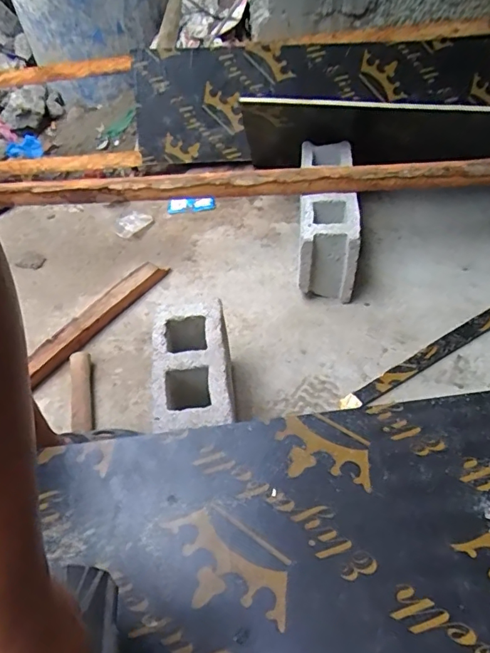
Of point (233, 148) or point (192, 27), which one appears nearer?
point (233, 148)

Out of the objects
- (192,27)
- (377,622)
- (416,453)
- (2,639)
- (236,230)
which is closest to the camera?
(2,639)

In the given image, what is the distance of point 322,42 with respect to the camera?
1415mm

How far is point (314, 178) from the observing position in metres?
1.065

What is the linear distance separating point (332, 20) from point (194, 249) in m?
0.808

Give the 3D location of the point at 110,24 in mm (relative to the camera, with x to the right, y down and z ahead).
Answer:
(-434, -975, 1559)

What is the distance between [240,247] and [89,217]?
0.481 meters

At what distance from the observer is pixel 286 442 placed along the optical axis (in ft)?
2.046

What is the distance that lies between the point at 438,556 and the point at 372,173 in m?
0.778

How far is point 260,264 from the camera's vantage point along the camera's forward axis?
124.2 cm

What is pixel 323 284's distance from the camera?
3.598 ft

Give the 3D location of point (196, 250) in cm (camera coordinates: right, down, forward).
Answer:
(-13.0, -20.4, 129.4)

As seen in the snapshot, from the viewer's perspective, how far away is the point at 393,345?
1.015 metres

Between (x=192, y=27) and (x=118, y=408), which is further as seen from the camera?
(x=192, y=27)

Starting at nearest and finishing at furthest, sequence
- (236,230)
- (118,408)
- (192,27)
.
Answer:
(118,408)
(236,230)
(192,27)

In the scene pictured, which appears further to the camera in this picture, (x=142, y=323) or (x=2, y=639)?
(x=142, y=323)

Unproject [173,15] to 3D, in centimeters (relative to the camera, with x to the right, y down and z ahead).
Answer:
(-24.6, -107.6, 167.3)

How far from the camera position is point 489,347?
3.241ft

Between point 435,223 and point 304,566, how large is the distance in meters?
1.000

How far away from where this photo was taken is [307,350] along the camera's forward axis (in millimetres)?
1037

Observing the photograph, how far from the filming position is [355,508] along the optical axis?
1.817ft

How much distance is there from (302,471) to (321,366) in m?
0.428

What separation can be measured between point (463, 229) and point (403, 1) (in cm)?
82.9
